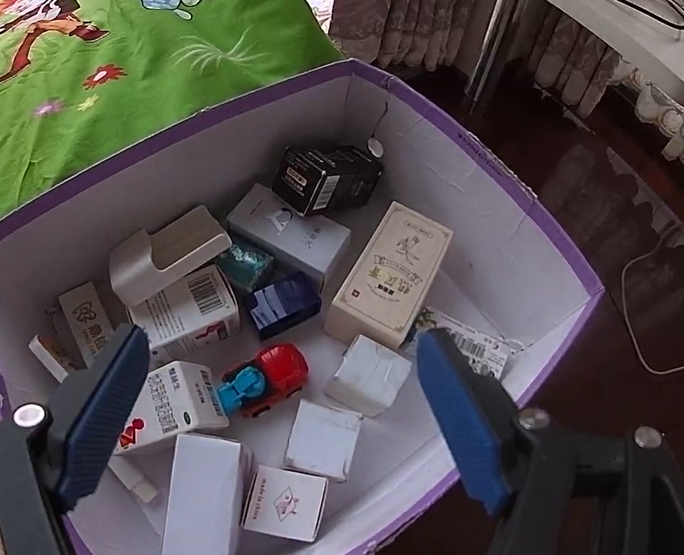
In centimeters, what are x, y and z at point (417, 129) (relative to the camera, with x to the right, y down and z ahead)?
(5.7, -10.5, 29.4)

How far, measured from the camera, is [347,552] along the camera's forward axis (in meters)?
0.158

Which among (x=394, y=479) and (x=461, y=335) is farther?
(x=461, y=335)

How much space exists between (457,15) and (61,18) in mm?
1048

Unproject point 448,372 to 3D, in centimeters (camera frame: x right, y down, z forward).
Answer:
(2.6, 2.3, 9.9)

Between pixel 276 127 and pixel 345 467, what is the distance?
236 mm

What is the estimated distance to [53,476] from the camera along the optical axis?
5.9 centimetres

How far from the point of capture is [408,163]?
12.63 inches

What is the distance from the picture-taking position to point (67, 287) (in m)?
0.274

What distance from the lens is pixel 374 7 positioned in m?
0.893

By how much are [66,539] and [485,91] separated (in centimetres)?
87.2

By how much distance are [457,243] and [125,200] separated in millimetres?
241

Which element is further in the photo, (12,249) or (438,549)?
(438,549)

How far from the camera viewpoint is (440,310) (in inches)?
13.14

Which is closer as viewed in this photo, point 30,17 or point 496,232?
point 496,232

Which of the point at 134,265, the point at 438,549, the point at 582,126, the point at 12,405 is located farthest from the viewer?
the point at 582,126

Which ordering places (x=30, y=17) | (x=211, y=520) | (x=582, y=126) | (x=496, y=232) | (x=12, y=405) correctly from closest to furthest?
(x=12, y=405)
(x=211, y=520)
(x=496, y=232)
(x=30, y=17)
(x=582, y=126)

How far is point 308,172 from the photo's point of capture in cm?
28.7

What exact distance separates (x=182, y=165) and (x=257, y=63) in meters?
0.100

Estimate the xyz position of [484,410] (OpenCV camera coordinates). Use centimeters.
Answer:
(3.0, 2.8, 8.4)

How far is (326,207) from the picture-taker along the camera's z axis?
0.317 m

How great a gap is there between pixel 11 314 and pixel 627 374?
1267mm

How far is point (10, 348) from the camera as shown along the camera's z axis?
0.609 feet
